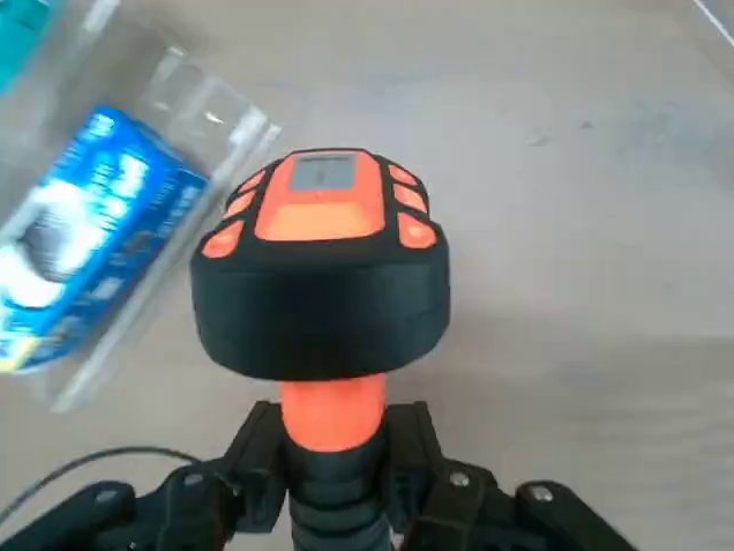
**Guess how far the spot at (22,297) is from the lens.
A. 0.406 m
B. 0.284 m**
B. 0.284 m

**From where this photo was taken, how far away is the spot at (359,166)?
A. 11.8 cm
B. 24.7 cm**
A. 11.8 cm

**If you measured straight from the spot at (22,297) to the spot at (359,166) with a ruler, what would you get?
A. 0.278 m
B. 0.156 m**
A. 0.278 m

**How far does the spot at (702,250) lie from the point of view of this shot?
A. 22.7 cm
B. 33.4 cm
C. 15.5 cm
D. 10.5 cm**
B. 33.4 cm

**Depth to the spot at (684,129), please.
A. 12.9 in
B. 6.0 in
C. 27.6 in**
A. 12.9 in

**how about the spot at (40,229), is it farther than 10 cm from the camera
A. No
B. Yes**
B. Yes

